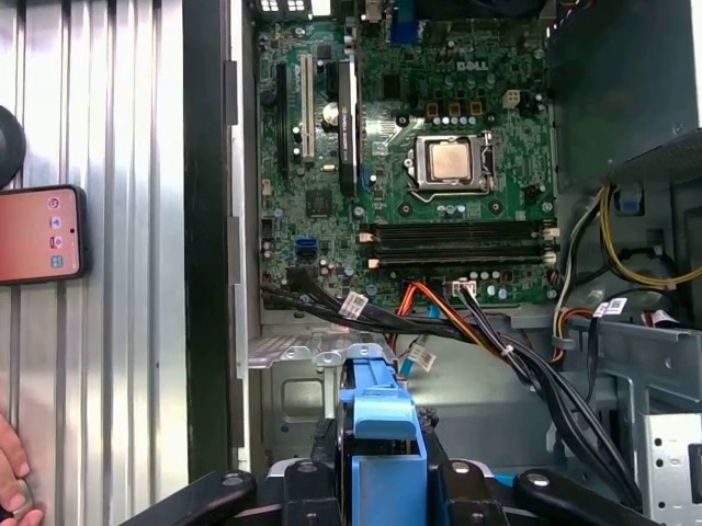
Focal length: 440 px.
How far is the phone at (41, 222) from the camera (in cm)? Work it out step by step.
Physical size ≈ 8.0 cm
Edges: (40, 187), (44, 281)
Apparent size = √((44 − 40)² + (281 − 187)²) = 94 px
Distance = focal length × physical size / apparent size = 440 × 8.0 / 94 = 37.4 cm
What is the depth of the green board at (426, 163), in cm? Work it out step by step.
Physical size ≈ 24.5 cm
Edges: (260, 165), (550, 162)
Apparent size = √((550 − 260)² + (165 − 162)²) = 290 px
Distance = focal length × physical size / apparent size = 440 × 24.5 / 290 = 37.2 cm
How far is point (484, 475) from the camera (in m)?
0.11
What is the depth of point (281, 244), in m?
0.36
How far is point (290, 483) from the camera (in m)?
0.10
